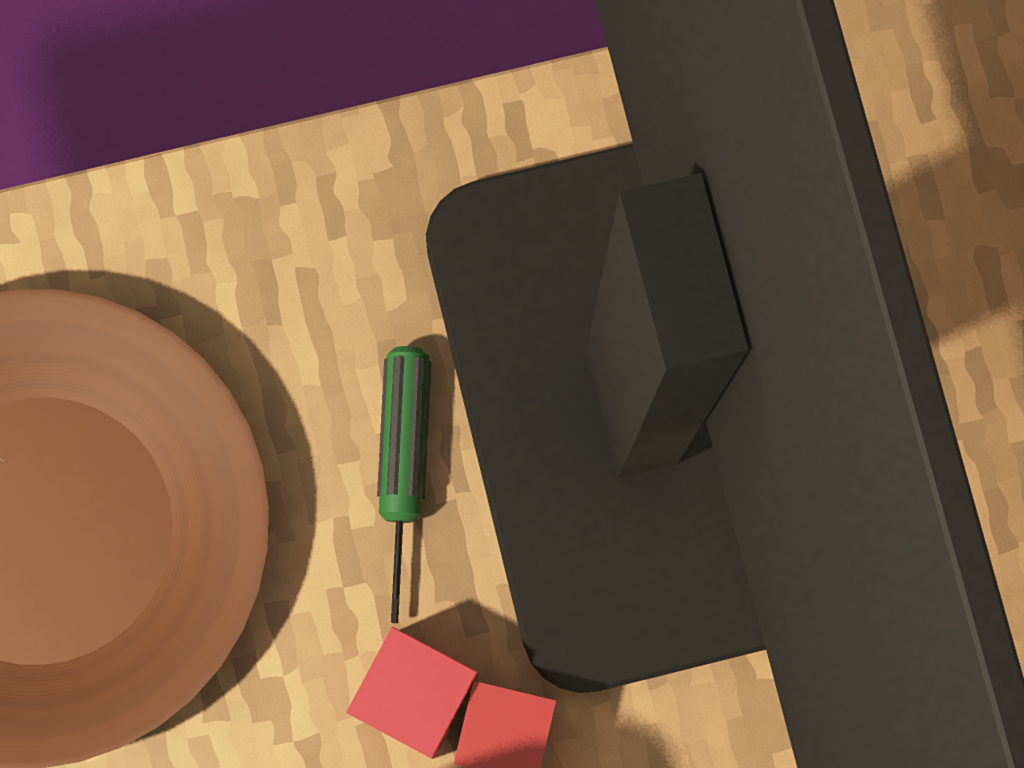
Please determine whether the block located at [412, 693] is closer to the camera than the monitor located at [778, 377]. Yes or no?
Answer: no
Is the separation between the point at [788, 699] and the camera under 400 mm? Yes or no?
Answer: no
The screwdriver located at [403, 446] — depth? In mm, please. Use a full sentence.
Answer: The screwdriver located at [403, 446] lies at roughly 909 mm from the camera.
I need to know: is the point at [205, 370] over 600 mm from the camera? Yes or no?
Answer: yes
What's the z-distance of the point at [685, 581] from the camera? In mm, please. Use a full sentence.
Answer: The range from the camera to the point at [685, 581] is 909 mm.
I want to know how far the point at [599, 435] is from the camera. In mm, please. Use a full sentence.
Answer: The depth of the point at [599, 435] is 919 mm.
Is the point at [769, 692] or is the point at [472, 73] the farther one from the camera? Use a full sentence.
Answer: Checking the point at [769, 692] against the point at [472, 73], the farther from the camera turns out to be the point at [472, 73].
What distance is the point at [987, 346] from the camera at? In mm, please. Use a full sentence.
Answer: The camera is separated from the point at [987, 346] by 936 mm.
